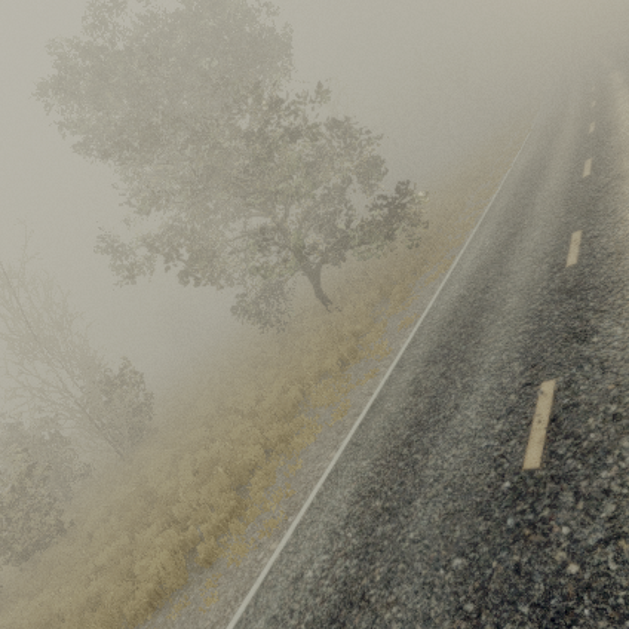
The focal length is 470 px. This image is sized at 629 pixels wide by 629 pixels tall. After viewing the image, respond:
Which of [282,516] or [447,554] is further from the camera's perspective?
[282,516]

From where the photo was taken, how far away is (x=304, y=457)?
9703 mm

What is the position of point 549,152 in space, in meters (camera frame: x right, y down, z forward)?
(9.10, -6.49, 19.48)

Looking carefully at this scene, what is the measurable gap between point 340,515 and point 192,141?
40.9 feet

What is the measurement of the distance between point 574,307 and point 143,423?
1824 centimetres

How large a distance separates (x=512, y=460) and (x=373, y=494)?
6.38 feet

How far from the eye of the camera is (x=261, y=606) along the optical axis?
6221 millimetres

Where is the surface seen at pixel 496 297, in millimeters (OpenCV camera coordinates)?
(3507, -392, 9920)

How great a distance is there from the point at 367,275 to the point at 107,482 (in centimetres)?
1326

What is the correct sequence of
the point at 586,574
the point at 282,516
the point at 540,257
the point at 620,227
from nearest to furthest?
the point at 586,574 < the point at 282,516 < the point at 620,227 < the point at 540,257

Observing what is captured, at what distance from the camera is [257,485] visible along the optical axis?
31.5ft

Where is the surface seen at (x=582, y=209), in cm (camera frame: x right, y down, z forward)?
(581, -237, 1114)

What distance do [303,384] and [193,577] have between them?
6.53 meters

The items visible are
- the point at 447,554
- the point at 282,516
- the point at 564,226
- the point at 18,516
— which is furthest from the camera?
the point at 18,516

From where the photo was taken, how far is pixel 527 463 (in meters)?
5.42

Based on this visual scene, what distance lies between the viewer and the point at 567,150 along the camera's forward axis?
17549mm

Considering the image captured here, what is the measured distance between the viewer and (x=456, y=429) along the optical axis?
267 inches

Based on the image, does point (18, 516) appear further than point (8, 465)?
No

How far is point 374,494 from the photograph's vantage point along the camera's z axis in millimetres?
6702

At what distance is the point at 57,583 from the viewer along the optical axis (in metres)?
11.9

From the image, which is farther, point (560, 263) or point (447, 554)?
point (560, 263)

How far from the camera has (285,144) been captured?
13729 mm
